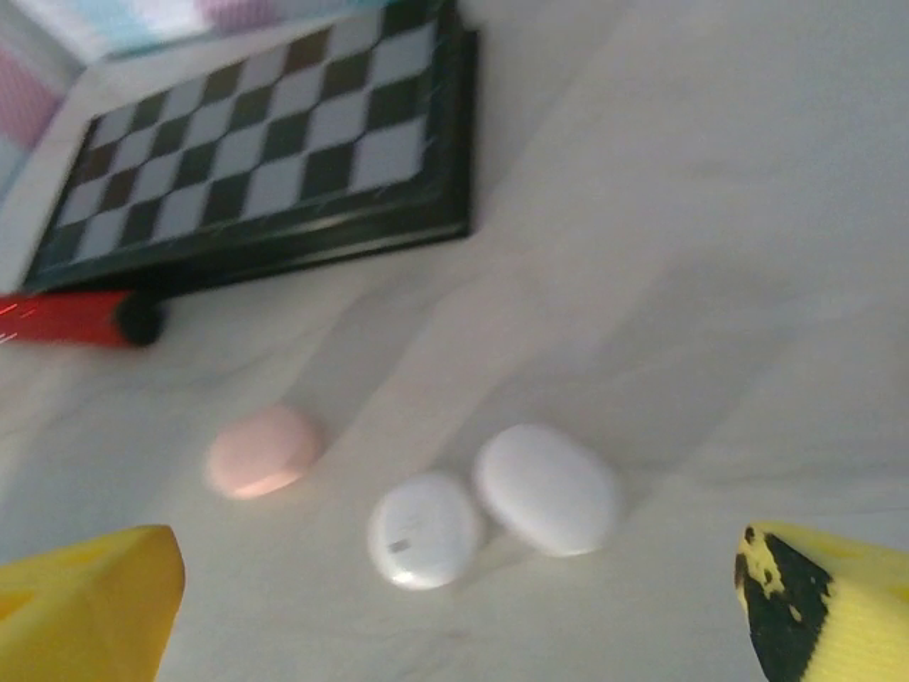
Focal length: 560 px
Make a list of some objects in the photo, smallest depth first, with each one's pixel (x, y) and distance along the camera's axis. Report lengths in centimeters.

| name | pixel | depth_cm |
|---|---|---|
| white round object | [550, 490] | 22.1 |
| white round object | [425, 532] | 25.2 |
| pink oval soap | [260, 453] | 28.6 |
| checkered chess board | [343, 108] | 35.1 |
| red cylindrical tube | [112, 318] | 36.5 |

